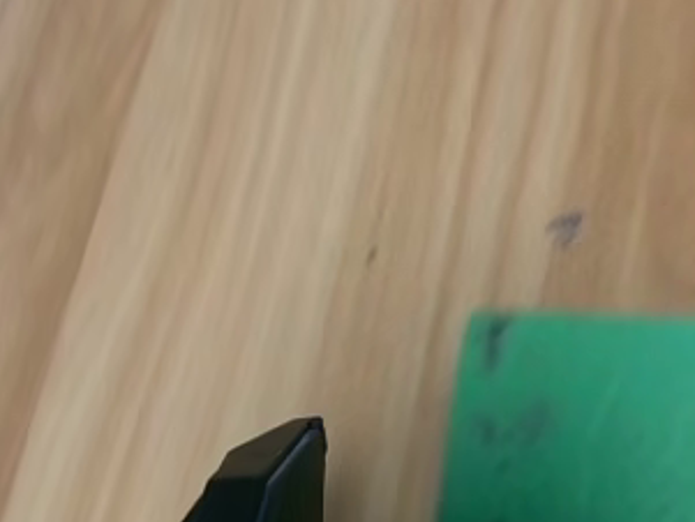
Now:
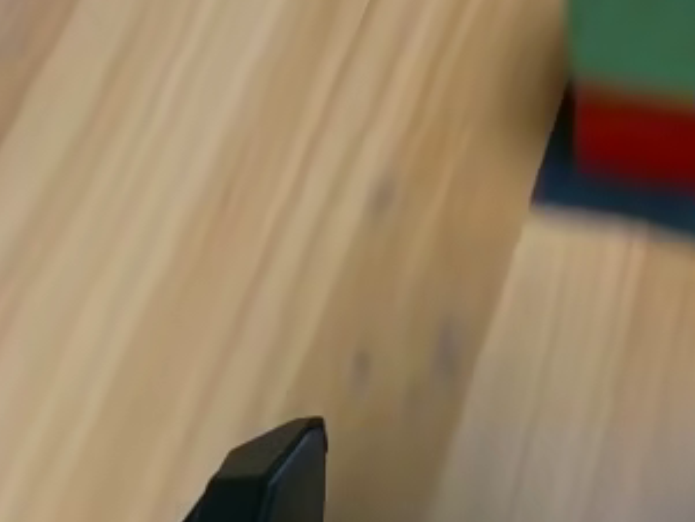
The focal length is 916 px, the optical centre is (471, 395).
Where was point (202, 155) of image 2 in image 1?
[331, 205]
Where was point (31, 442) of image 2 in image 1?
out of view
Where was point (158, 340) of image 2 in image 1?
hidden
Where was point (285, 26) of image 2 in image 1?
[402, 35]
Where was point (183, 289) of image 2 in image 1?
[340, 373]
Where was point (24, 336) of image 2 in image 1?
[156, 460]
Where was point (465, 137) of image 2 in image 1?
[656, 130]
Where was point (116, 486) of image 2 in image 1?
out of view
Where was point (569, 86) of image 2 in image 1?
out of view
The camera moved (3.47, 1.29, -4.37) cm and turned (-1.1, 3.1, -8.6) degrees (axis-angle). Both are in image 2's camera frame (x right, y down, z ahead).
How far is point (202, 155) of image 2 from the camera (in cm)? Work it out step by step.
Same point in image 1: (331, 205)
Lens distortion: small
Without the rotation = (331, 205) rotated by (1.1, -3.1, 8.6) degrees = (311, 162)
Disparity in x = 311 - 202 = 109 px
Pixels from centre = 311 - 471 = -160 px
Depth = (focal length * move right - pixels from centre * move ahead) / disparity = (916 * 3.47 - (-160) * (-4.37)) / 109 = (3178.52 - 699.2) / 109 = 2479.32 / 109 = 22.7 cm
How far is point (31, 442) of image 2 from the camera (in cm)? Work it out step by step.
Same point in image 1: out of view, so can't triangulate
Depth by eye ≈ 20.0 cm
